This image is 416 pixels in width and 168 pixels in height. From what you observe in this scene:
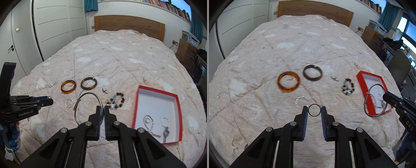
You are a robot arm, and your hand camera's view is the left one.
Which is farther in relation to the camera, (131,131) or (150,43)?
(150,43)

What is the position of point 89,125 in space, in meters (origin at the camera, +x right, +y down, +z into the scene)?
(-0.013, 0.039, 0.074)

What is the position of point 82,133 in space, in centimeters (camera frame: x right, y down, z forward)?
(-1.8, 4.2, 6.3)

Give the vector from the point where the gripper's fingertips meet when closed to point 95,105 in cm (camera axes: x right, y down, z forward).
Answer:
(-2.4, 2.8, 14.9)

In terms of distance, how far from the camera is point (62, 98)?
0.311 meters

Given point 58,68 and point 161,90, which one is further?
point 58,68

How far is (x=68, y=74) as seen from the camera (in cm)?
40.8

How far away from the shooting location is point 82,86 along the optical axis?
33.9 centimetres

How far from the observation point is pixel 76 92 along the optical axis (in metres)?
0.323

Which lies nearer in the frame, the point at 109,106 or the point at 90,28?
the point at 109,106

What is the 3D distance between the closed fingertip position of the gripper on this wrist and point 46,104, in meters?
0.140

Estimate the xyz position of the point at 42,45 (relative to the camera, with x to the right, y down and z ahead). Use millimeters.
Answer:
(-854, -601, 780)

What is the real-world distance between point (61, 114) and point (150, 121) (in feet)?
1.069

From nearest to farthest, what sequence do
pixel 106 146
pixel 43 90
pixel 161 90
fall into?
pixel 106 146 → pixel 161 90 → pixel 43 90

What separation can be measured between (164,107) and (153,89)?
0.092 metres

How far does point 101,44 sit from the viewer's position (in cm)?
76.3

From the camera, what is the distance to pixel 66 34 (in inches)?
44.10

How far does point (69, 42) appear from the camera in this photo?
50.36 inches

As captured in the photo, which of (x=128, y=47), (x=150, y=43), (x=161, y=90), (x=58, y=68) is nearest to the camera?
(x=161, y=90)

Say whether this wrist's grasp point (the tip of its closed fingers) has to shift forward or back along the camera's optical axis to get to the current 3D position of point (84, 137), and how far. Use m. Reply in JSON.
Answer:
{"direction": "back", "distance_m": 0.071}

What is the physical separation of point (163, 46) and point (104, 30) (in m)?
1.280

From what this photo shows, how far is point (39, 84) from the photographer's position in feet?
1.216

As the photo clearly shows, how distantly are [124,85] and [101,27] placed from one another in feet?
5.760

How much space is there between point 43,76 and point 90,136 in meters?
0.526

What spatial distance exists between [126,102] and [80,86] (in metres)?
0.207

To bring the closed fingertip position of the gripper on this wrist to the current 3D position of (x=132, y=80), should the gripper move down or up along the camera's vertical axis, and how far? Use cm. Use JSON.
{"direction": "up", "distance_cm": 7.0}

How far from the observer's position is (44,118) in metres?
0.244
